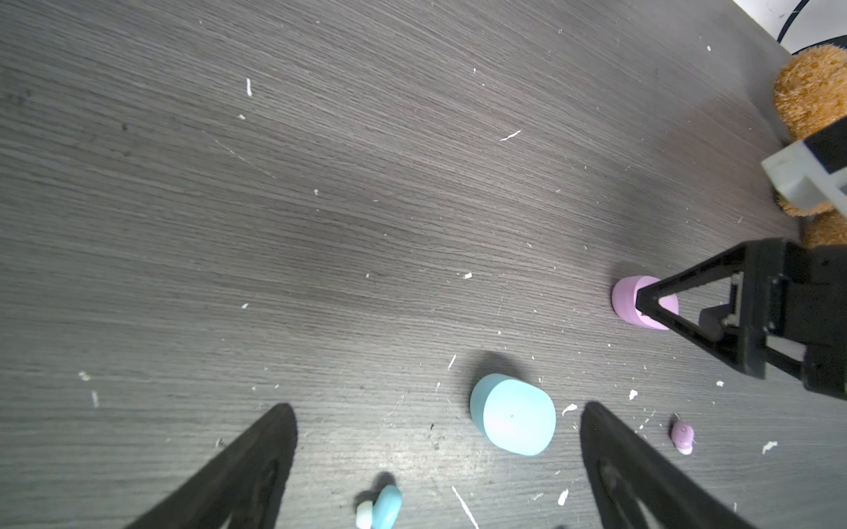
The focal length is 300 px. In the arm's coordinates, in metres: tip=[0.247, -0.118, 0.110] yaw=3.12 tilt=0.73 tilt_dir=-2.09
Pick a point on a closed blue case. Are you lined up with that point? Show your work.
Closed blue case: at (512, 415)
Going straight down, the gripper lands at: (370, 365)
Gap right in the picture ≈ 0.085 m
Gap up in the picture ≈ -0.031 m
Picture right, in the arm's axes = (cos(yaw), sin(yaw)) = (cos(3.12), sin(3.12)) = (-1.000, 0.022)
Picture up, in the arm's axes = (-sin(yaw), cos(yaw)) = (-0.022, -1.000)
Move = gap right × picture right + gap up × picture up = 0.085 × (-1.000, 0.022) + (-0.031) × (-0.022, -1.000) = (-0.084, 0.033) m
Goal = tip + move = (0.247, -0.118) + (-0.084, 0.033) = (0.163, -0.085) m
Distance to move = √((-0.084)² + 0.033²) = 0.090 m
Lined up (within 0.02 m)? 0.090 ≥ 0.02, so no
